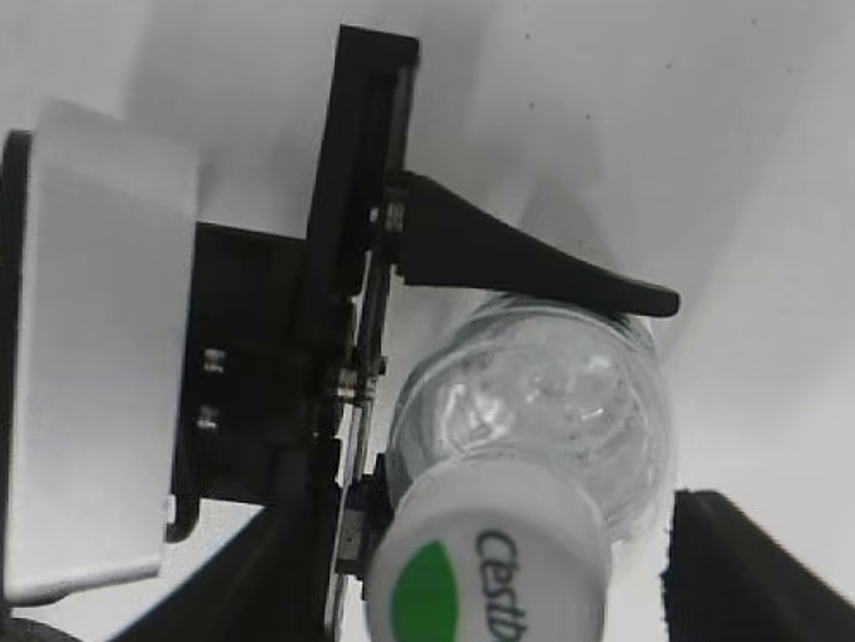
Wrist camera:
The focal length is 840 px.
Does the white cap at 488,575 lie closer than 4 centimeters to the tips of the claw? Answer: Yes
